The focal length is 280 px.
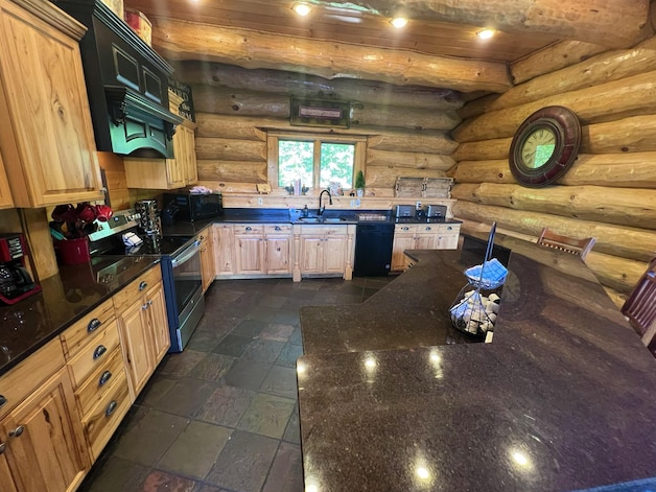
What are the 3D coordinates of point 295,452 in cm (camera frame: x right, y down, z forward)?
(-19, 120, 161)

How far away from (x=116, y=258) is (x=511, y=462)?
2436mm

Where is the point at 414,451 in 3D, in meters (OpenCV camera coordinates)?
(0.18, 0.43, 0.58)

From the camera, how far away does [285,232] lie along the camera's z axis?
12.4ft

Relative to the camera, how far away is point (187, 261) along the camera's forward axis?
252 centimetres

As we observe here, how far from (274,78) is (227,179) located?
1.51 meters

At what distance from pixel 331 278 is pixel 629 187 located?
328 cm

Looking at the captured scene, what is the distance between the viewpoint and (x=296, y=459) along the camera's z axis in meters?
1.57

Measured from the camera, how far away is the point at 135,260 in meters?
1.99

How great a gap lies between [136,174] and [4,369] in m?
2.20

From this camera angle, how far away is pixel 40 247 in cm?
158

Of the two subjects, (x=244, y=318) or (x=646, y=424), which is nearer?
(x=646, y=424)

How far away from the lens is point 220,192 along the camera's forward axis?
3.97 m

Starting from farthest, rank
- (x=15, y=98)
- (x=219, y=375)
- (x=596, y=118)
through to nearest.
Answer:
1. (x=596, y=118)
2. (x=219, y=375)
3. (x=15, y=98)

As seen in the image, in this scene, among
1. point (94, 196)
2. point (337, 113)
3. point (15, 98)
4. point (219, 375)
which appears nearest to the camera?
point (15, 98)

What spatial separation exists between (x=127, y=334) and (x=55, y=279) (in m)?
0.52

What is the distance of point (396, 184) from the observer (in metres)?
4.46

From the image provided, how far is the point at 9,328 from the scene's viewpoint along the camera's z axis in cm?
113

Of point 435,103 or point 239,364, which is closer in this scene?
point 239,364

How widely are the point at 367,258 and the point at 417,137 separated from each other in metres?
2.10

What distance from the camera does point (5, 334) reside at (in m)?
1.08

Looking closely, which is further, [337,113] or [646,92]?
[337,113]

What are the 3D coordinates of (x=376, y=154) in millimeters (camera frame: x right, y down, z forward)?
(759, -1444, 4307)
